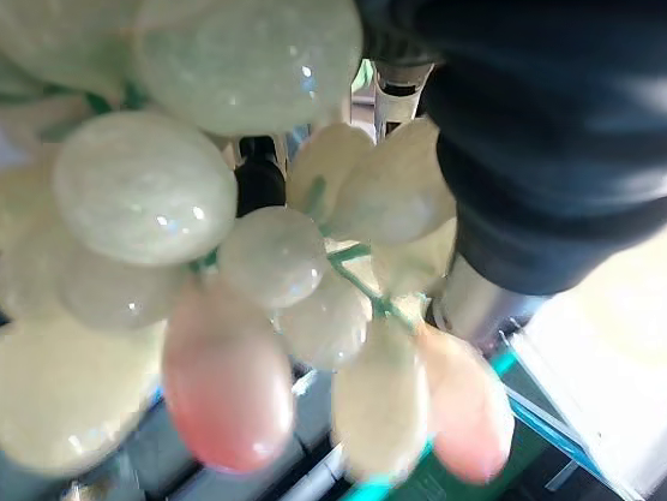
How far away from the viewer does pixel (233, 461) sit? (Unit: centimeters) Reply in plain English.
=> The estimated depth of pixel (233, 461) from the camera is 9.6 centimeters.
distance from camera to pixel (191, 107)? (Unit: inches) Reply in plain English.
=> The range from the camera to pixel (191, 107) is 2.8 inches.
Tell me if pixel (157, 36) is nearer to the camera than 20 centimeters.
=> yep
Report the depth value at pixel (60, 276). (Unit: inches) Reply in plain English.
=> Pixel (60, 276) has a depth from the camera of 3.3 inches.
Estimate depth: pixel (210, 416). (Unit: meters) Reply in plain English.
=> The camera is separated from pixel (210, 416) by 0.092 meters.
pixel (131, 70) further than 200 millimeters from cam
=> nope
